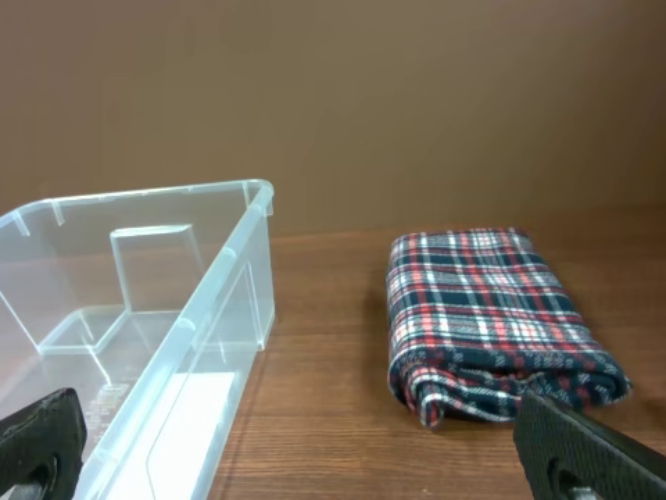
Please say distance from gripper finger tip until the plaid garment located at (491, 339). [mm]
259 millimeters
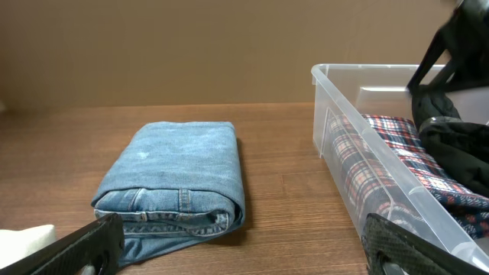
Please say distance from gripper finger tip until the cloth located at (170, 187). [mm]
205 millimeters
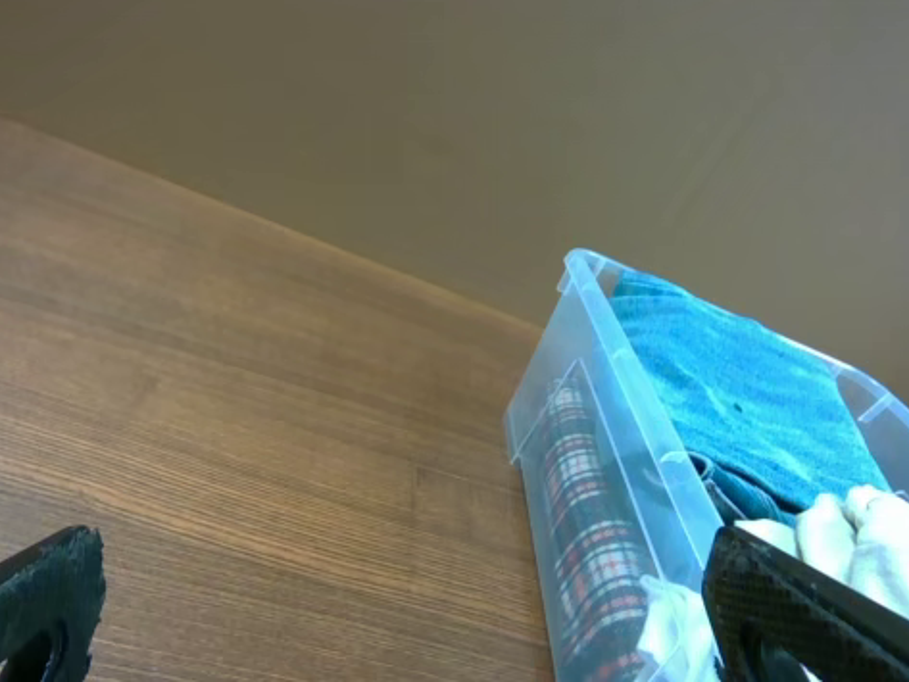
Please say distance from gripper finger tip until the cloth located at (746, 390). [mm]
384 millimeters
